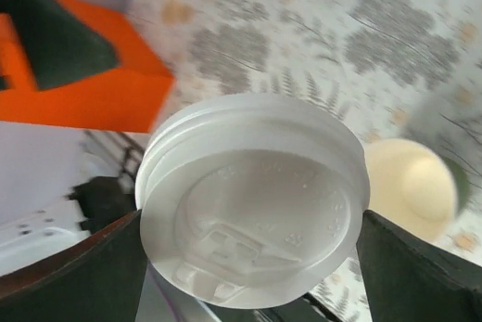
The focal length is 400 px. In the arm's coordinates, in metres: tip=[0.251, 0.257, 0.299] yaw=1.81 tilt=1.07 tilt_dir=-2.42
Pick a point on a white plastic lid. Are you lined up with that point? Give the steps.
White plastic lid: at (252, 178)
Going straight down, the gripper lands at: (252, 218)
Offset right in the image ≈ 0.018 m
Offset up in the image ≈ 0.015 m
Image right, in the arm's axes = (cos(yaw), sin(yaw)) = (cos(1.81), sin(1.81)) = (-0.237, 0.972)
Image up, in the arm's axes = (-sin(yaw), cos(yaw)) = (-0.972, -0.237)
Move = offset right × image right + offset up × image up = 0.018 × (-0.237, 0.972) + 0.015 × (-0.972, -0.237) = (-0.019, 0.014) m
Goal = tip + move = (0.251, 0.257) + (-0.019, 0.014) = (0.232, 0.271) m
Length of the move = √((-0.019)² + 0.014²) = 0.024 m
Lined up (within 0.02 m)? 0.024 ≥ 0.02, so no
